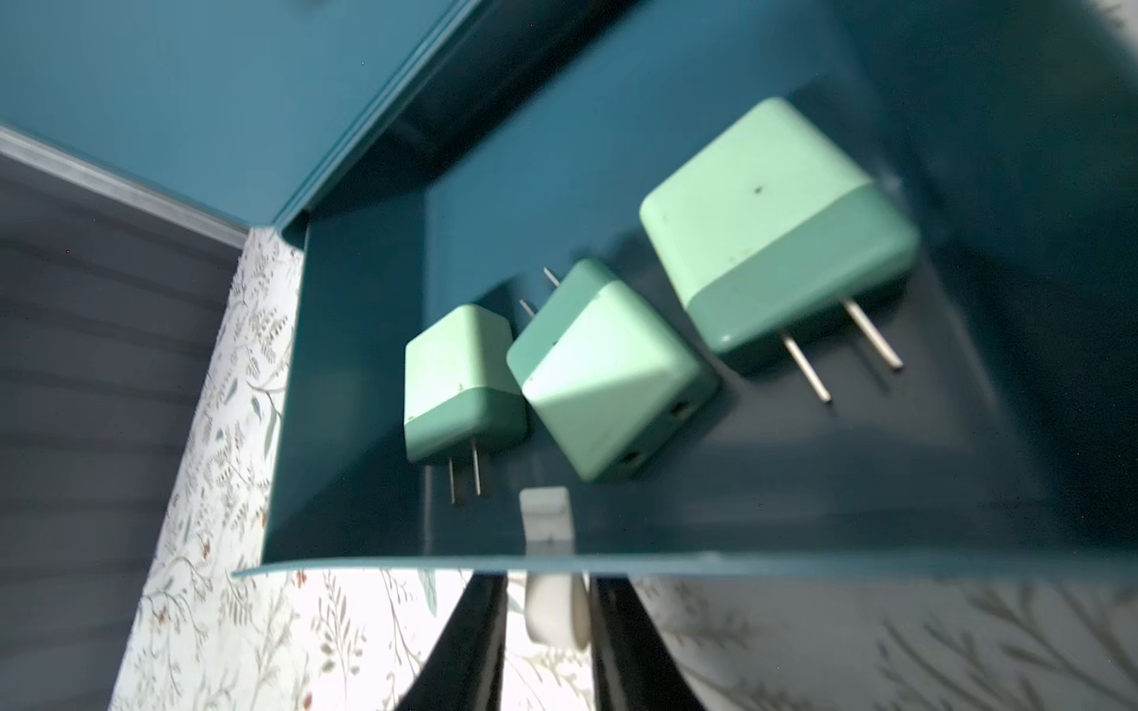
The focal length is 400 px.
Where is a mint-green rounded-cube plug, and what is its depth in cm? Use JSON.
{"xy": [464, 403], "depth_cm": 12.4}
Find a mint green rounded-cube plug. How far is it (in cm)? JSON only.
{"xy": [614, 381], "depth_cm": 9.7}
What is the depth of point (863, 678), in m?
0.080
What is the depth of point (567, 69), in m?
0.151
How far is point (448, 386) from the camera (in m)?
0.130
